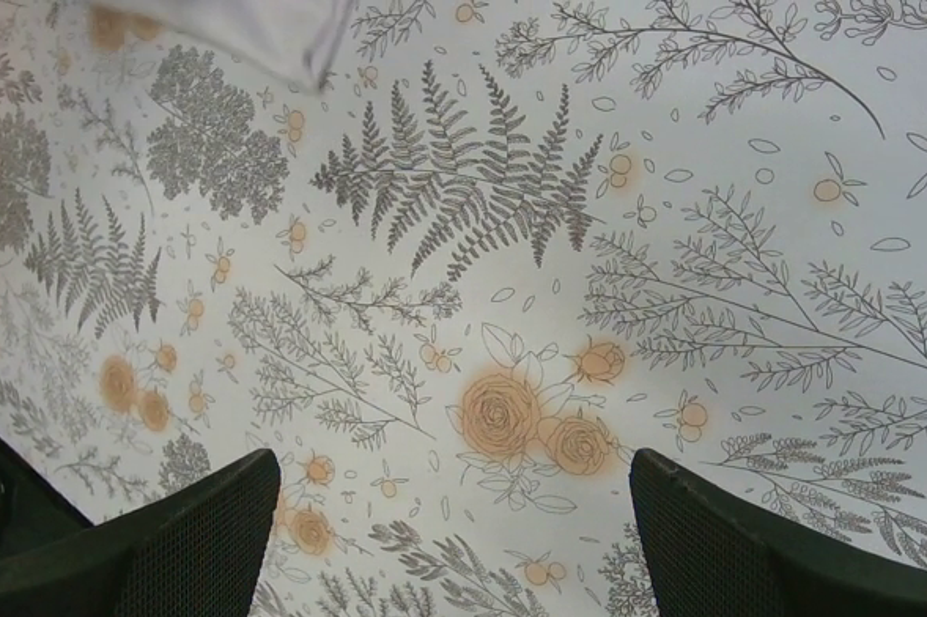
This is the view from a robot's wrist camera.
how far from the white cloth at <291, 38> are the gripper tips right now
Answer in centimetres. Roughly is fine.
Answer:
29 cm
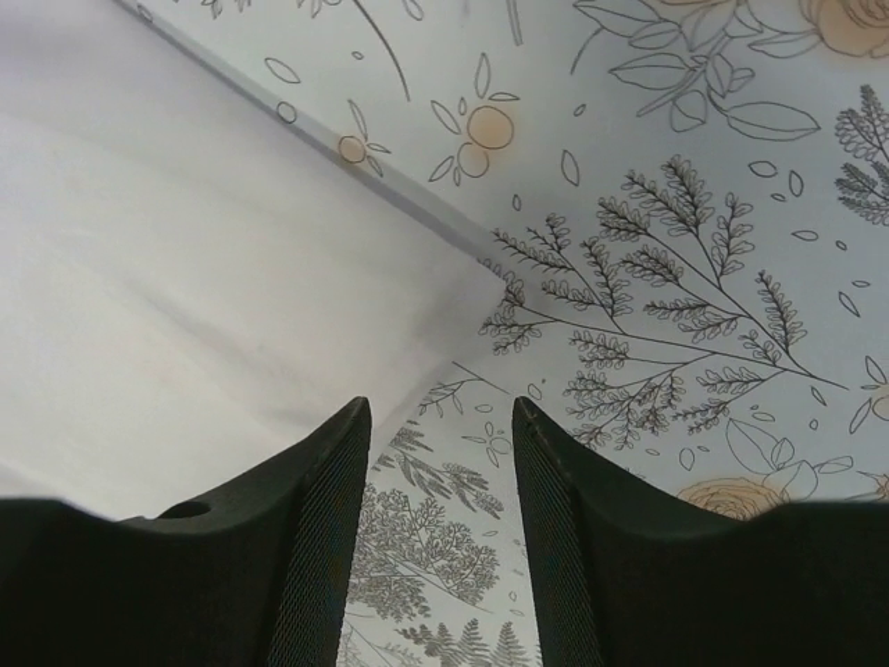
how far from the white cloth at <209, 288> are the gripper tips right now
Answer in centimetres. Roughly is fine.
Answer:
11 cm
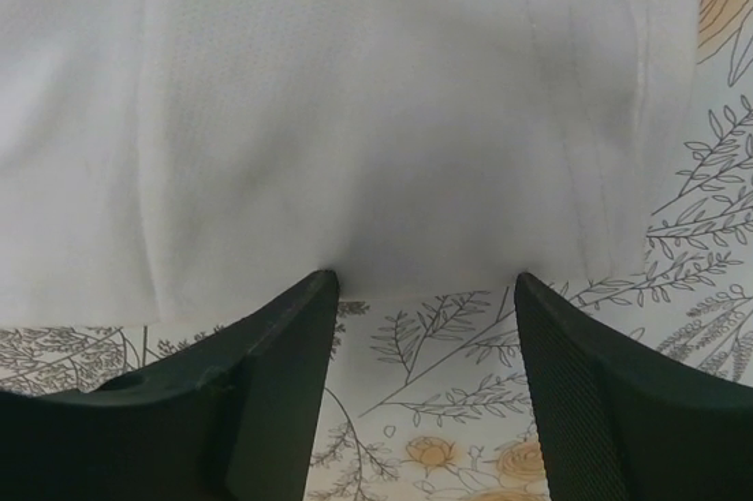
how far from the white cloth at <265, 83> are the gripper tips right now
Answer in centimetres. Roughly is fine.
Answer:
7 cm
